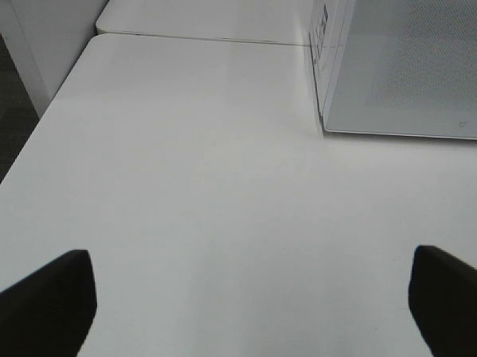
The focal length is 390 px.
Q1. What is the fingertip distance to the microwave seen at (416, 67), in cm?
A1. 42 centimetres away.

